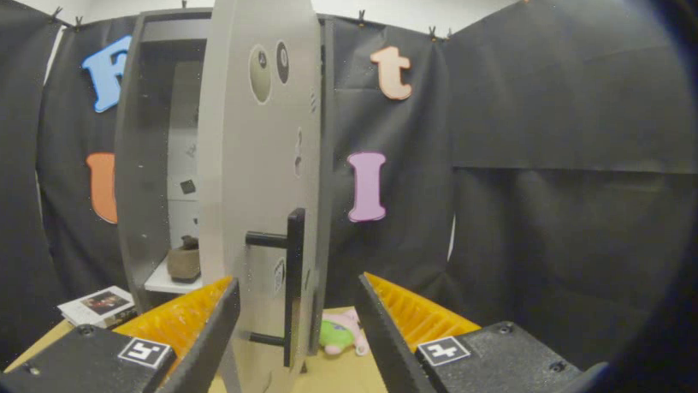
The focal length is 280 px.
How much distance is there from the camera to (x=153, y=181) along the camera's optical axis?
0.522m

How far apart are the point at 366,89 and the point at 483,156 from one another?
20.87 inches

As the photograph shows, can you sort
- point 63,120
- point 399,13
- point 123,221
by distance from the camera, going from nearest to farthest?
1. point 123,221
2. point 63,120
3. point 399,13

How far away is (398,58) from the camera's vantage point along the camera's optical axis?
40.06 inches

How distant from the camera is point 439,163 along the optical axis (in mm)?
1117

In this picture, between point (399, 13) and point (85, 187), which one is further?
point (399, 13)

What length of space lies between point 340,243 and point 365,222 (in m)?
0.134

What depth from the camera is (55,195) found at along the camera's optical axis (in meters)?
0.621

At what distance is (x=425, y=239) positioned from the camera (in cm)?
116.0

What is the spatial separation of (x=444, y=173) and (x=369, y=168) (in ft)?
1.091

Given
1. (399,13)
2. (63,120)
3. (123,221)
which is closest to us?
(123,221)

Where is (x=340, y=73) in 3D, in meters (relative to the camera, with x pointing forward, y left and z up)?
(0.963, 0.012, 0.527)

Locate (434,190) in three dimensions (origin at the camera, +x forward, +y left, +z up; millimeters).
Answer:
(1131, -360, 24)

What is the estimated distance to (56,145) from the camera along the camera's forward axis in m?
0.607

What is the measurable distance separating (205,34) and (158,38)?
9.3 cm

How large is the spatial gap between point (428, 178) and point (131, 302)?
118.2cm

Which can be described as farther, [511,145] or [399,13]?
[399,13]

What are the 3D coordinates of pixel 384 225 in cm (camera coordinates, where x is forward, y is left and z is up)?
(111.8, -14.5, -13.3)

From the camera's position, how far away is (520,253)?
32.43 inches

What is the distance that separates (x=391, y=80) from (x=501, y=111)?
45.4 cm

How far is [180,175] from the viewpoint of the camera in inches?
25.78

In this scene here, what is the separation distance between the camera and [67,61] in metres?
0.567

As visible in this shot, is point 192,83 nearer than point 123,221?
No
